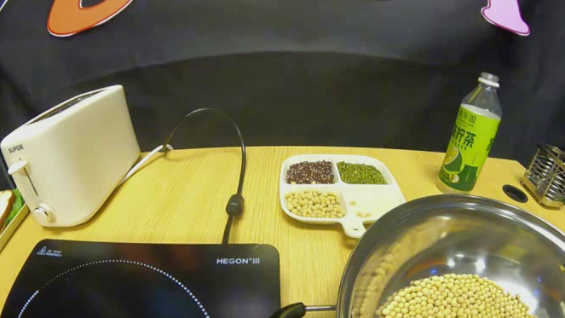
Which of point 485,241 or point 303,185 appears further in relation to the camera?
point 303,185

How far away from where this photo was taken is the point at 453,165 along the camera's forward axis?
0.315m

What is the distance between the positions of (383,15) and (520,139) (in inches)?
18.07

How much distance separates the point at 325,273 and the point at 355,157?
21.4cm

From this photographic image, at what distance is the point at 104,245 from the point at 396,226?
0.836ft

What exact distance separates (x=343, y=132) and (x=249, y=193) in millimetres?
299

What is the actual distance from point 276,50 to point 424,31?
300 millimetres

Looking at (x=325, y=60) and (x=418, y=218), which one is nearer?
(x=418, y=218)

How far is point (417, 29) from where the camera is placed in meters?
0.450

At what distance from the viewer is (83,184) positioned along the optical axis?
277mm

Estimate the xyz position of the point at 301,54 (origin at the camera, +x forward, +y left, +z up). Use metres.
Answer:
(0.497, -0.029, 0.233)

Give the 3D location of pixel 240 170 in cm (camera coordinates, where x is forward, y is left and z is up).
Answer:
(38.7, 6.0, -1.7)

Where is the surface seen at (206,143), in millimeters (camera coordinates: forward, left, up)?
(548, 156, 40)

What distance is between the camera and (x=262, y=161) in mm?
424

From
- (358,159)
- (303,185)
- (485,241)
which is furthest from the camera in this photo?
(358,159)

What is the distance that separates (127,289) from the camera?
0.511 feet

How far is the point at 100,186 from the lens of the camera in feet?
1.030

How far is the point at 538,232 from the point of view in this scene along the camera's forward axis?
15.8 cm

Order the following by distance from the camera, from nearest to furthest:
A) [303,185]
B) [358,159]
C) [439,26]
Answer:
1. [303,185]
2. [358,159]
3. [439,26]

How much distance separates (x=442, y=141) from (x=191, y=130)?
53.7 cm

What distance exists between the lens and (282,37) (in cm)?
48.4

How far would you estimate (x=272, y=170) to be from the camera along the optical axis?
39.7 centimetres
